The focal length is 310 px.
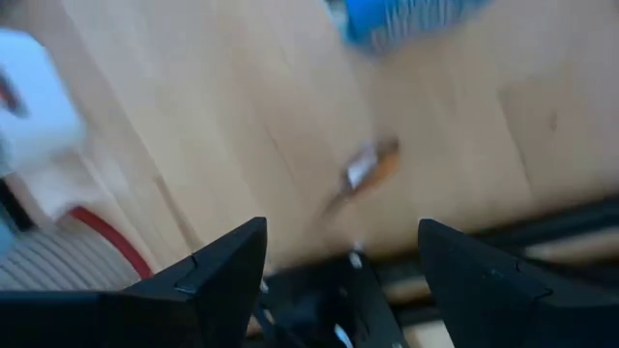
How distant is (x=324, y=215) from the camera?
30.8 centimetres

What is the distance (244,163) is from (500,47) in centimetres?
23.8

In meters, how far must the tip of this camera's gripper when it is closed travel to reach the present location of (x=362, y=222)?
0.20

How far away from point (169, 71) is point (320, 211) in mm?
201

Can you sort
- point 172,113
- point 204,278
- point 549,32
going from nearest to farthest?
point 204,278
point 549,32
point 172,113

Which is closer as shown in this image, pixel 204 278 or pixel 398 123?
pixel 204 278

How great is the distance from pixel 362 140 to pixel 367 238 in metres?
0.10

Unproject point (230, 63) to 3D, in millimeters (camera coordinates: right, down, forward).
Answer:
(-74, -104, 285)

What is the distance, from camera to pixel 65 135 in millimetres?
332

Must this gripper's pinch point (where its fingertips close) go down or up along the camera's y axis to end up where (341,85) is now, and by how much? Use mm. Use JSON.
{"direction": "up", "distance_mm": 97}

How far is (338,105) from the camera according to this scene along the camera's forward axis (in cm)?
27.2

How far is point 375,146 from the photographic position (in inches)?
10.80

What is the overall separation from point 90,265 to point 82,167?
0.381 ft

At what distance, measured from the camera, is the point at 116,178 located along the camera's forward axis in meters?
0.36

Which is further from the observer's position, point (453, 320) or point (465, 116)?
point (465, 116)

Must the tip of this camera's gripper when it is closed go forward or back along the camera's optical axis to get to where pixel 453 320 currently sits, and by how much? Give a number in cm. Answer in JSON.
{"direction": "back", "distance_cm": 2.6}

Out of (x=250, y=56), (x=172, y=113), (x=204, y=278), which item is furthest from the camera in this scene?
(x=172, y=113)

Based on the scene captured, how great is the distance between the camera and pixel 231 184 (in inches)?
12.80

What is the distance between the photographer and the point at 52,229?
0.36 metres

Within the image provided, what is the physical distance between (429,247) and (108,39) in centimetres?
35.8

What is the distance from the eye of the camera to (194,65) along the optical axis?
11.60 inches

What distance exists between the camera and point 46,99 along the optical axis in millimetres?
320

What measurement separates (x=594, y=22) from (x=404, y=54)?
0.12 m

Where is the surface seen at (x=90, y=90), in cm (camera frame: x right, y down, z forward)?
(-24.0, -9.4, 33.5)

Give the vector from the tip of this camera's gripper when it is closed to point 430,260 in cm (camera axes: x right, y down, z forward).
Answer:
(2.6, 0.7, -1.4)

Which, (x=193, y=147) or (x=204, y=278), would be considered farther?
(x=193, y=147)

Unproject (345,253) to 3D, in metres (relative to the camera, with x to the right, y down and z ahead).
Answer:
(0.031, 0.071, 0.290)
